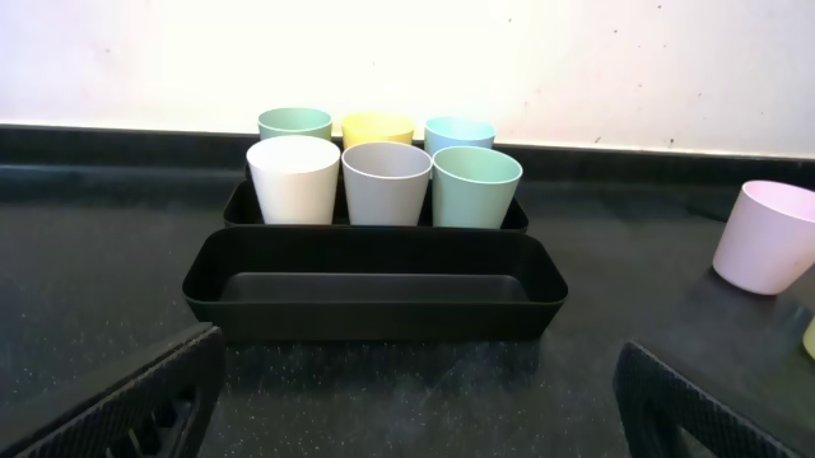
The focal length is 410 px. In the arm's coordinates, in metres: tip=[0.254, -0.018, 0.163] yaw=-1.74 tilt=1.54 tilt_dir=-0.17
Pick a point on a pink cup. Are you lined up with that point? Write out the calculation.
Pink cup: pixel (767, 238)
Where the gripper would land if it went straight down: below the image
Error right in the image: about 0.311 m
Error up in the image: about 0.259 m
Image right, in the arm's axes = (cos(yaw), sin(yaw)) = (cos(-1.74), sin(-1.74)) = (-0.168, -0.986)
Image up, in the arm's axes = (-sin(yaw), cos(yaw)) = (0.986, -0.168)
Move = error right * image right + error up * image up = 0.311 * (-0.168, -0.986) + 0.259 * (0.986, -0.168) = (0.203, -0.350) m
New position = tip + move = (0.254, -0.018) + (0.203, -0.350) = (0.457, -0.368) m
Length of the move = sqrt(0.203^2 + (-0.350)^2) = 0.405 m
Lined up (within 0.02 m)? 0.405 >= 0.02, so no
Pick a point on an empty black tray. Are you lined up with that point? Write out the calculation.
Empty black tray: pixel (373, 283)
Where the gripper would land if it went straight down: below the image
Error right in the image: about -0.024 m
Error up in the image: about 0.214 m
Image right, in the arm's axes = (cos(yaw), sin(yaw)) = (cos(-1.74), sin(-1.74)) = (-0.168, -0.986)
Image up, in the arm's axes = (-sin(yaw), cos(yaw)) = (0.986, -0.168)
Move = error right * image right + error up * image up = -0.024 * (-0.168, -0.986) + 0.214 * (0.986, -0.168) = (0.215, -0.012) m
New position = tip + move = (0.254, -0.018) + (0.215, -0.012) = (0.469, -0.030) m
Length of the move = sqrt(0.215^2 + (-0.012)^2) = 0.215 m
Lined up (within 0.02 m)? 0.215 >= 0.02, so no
